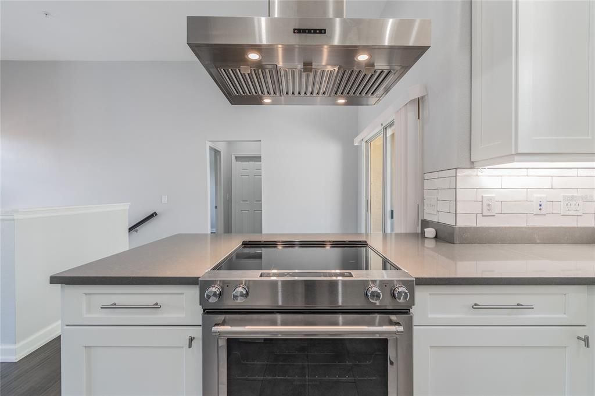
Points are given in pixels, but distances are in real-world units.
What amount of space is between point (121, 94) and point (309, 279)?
14.4ft

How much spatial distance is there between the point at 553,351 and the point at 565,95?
1059 mm

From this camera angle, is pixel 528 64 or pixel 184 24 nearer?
pixel 528 64

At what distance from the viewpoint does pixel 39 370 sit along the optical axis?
1.99 metres

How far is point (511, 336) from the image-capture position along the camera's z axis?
105 cm

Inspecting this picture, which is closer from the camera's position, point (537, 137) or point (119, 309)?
point (119, 309)

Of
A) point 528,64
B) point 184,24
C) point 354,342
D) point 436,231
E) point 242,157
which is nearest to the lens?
point 354,342

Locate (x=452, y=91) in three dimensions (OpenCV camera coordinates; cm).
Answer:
(89, -61, 174)

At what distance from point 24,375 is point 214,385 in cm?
178

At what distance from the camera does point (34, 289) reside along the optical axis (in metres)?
2.31

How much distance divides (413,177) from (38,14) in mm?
4004

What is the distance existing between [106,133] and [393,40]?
4298mm

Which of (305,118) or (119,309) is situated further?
(305,118)

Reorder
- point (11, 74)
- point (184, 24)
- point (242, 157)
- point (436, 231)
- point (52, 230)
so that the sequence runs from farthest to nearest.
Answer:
point (242, 157), point (11, 74), point (184, 24), point (52, 230), point (436, 231)

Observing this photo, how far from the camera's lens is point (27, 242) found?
2.25 m

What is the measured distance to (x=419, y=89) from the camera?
2090 millimetres

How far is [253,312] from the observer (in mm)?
1043

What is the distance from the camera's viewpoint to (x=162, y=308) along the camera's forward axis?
1.06 m

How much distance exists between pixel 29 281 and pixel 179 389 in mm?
1991

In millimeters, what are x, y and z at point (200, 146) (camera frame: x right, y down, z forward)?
(-1352, -718, 4230)

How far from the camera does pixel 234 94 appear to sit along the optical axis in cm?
168

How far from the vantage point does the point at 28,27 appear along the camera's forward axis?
3354mm

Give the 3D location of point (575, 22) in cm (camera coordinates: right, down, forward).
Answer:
(121, -77, 133)
